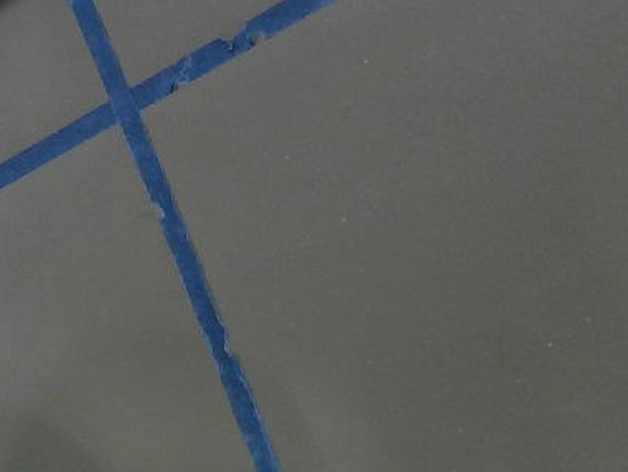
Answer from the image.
Q1. How far into the scene is point 43,70, counting from the camera in centimeters?
A1. approx. 30.7 centimeters

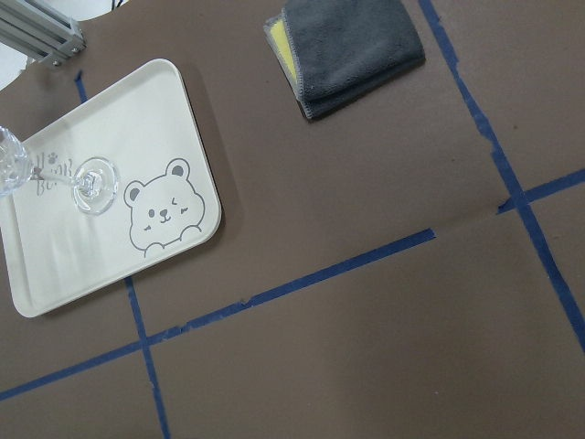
Q2. How far into the scene is point 414,226, counting from the camera in centimeters?
A2. approx. 37.1 centimeters

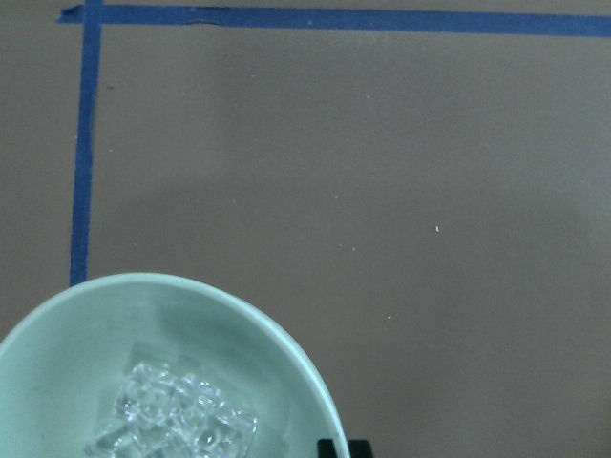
Q3. How far into the scene is point 369,75, counting from the camera in centimeters?
A3. approx. 21.8 centimeters

